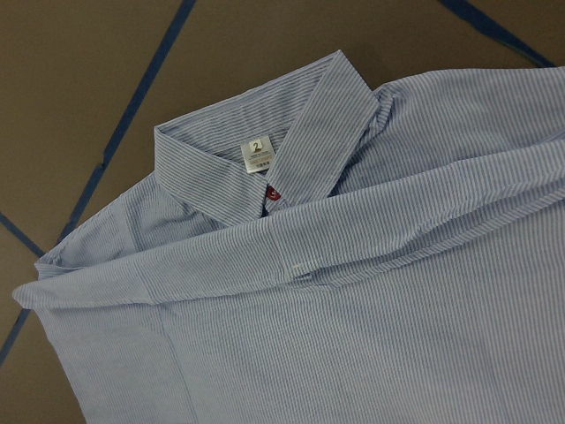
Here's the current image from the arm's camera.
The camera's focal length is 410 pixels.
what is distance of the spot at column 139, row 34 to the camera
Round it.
33 centimeters
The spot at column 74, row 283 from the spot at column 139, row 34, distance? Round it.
23 centimeters
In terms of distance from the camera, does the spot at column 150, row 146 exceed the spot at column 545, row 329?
Yes
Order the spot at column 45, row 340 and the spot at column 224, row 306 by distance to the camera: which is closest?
The spot at column 224, row 306
